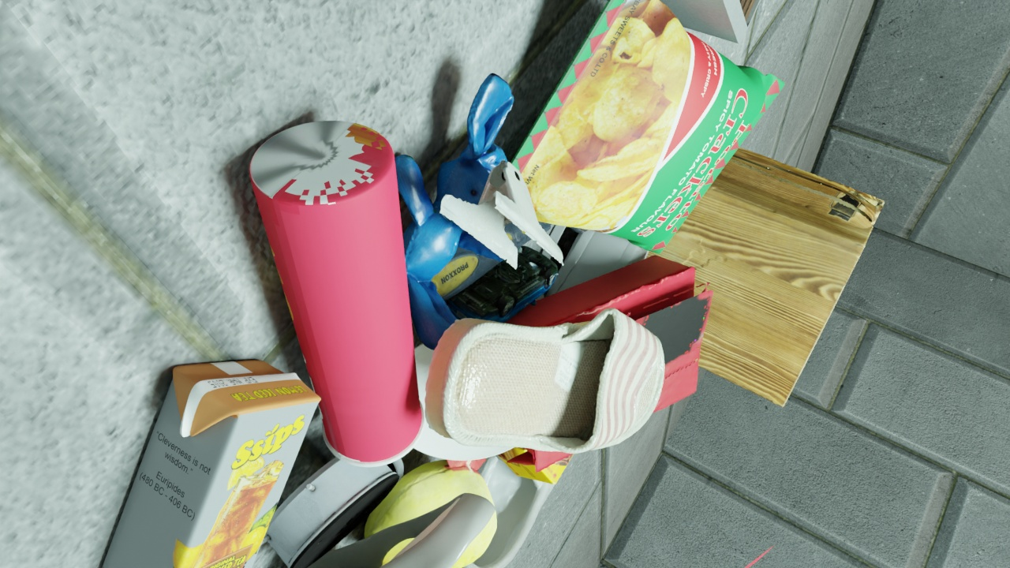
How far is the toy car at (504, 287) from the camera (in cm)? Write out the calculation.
Edges: (461, 318), (549, 256)
Physical size ≈ 9.1 cm
Size in the image = √((549 − 461)² + (318 − 256)²) = 108 px
Focal length ≈ 720 px
Depth = focal length × physical size ÷ size in the image = 720 × 9.1 ÷ 108 = 60.7 cm
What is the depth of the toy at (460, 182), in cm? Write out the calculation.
Edges: (495, 74), (431, 348)
Physical size ≈ 18.8 cm
Size in the image = √((495 − 431)² + (348 − 74)²) = 281 px
Depth = focal length × physical size ÷ size in the image = 720 × 18.8 ÷ 281 = 48.2 cm
